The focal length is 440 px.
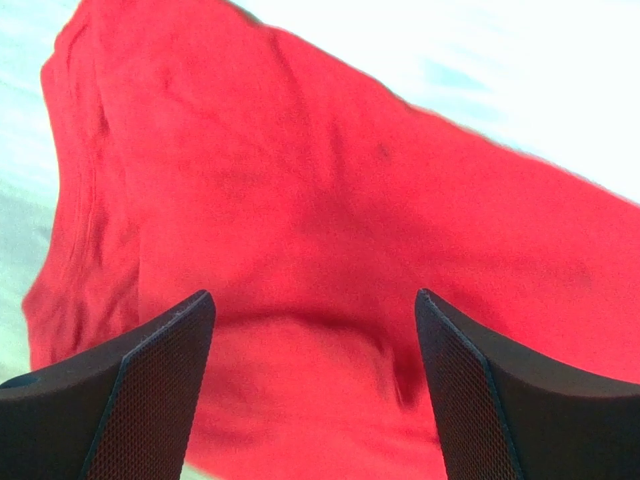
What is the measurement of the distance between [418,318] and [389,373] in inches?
3.38

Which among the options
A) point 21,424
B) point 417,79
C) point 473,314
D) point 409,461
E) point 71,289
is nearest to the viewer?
point 21,424

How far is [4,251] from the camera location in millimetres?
273

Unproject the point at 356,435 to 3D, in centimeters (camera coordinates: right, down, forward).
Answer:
(2.0, 10.8, 23.8)

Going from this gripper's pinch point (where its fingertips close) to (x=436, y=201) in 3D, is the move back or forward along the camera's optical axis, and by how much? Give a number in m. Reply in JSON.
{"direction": "forward", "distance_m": 0.044}

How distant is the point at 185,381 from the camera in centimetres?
11.9

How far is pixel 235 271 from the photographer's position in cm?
23.0

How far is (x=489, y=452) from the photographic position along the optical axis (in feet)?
0.264

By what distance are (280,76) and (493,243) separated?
0.121 metres

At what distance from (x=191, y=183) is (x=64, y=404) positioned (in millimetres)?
167

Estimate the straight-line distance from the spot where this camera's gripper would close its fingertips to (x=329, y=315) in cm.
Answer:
7.4

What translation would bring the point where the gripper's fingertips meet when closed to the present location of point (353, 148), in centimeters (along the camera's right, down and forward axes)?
(1.7, -6.3, 4.7)

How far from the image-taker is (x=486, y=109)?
0.177 metres

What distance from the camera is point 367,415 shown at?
23.1 cm

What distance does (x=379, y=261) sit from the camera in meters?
0.207

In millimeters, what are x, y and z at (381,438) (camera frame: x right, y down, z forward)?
(33, 108, 235)

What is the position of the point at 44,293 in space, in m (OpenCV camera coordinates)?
(-0.170, 0.033, 0.269)

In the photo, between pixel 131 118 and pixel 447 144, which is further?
pixel 131 118

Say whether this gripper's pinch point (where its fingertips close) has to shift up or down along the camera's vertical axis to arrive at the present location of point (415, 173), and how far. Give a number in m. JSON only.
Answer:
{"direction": "up", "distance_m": 0.051}

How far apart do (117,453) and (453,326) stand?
0.254 feet

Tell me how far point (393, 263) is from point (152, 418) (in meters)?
0.133

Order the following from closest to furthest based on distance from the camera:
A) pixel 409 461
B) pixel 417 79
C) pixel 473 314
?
pixel 417 79
pixel 473 314
pixel 409 461

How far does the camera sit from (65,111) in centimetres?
22.9

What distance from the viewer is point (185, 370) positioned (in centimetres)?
11.9

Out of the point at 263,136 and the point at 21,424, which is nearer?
the point at 21,424

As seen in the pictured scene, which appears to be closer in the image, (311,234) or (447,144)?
(447,144)

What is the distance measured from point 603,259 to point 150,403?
7.17 inches
